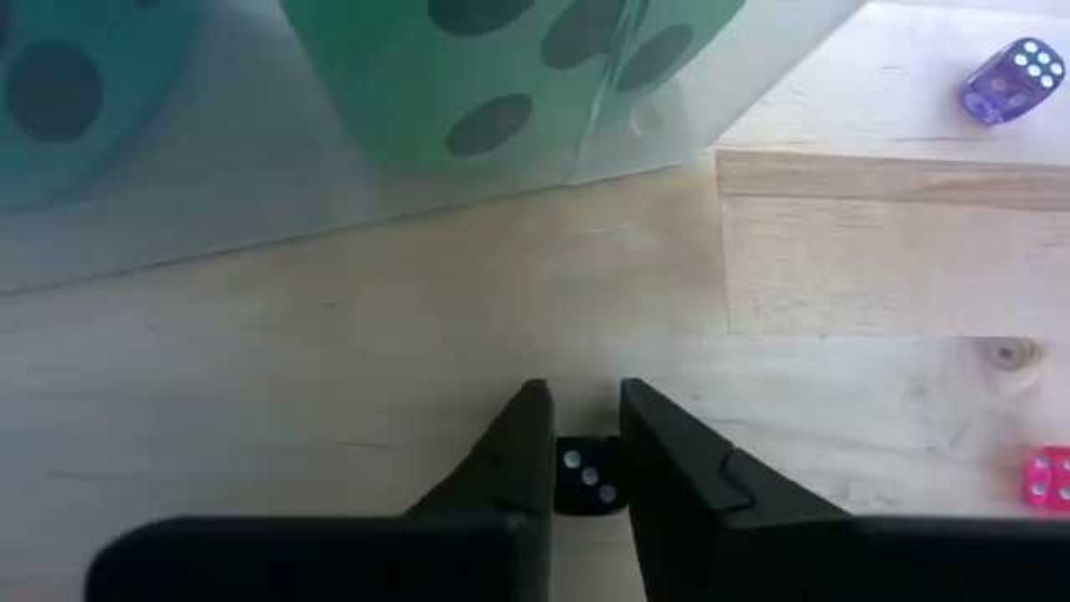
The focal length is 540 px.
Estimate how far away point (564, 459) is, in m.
0.10
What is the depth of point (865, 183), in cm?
12.5
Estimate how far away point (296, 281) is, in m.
0.11
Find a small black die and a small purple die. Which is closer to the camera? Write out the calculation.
Small black die: at (584, 479), depth ~ 9.8 cm
Small purple die: at (1008, 79), depth ~ 12.6 cm
Depths: 9.8 < 12.6
Answer: small black die
